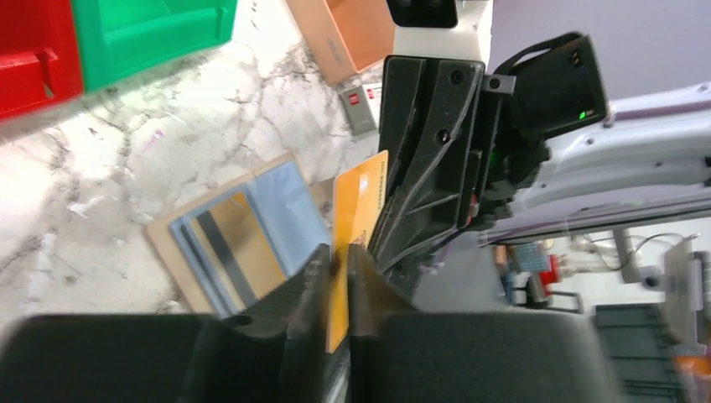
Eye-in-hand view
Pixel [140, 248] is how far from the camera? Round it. It's 22cm away.
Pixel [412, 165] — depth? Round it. Looks like 20cm.
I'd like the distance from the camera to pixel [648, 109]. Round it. Around 31cm.
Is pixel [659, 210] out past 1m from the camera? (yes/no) no
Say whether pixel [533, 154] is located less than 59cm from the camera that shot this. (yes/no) yes
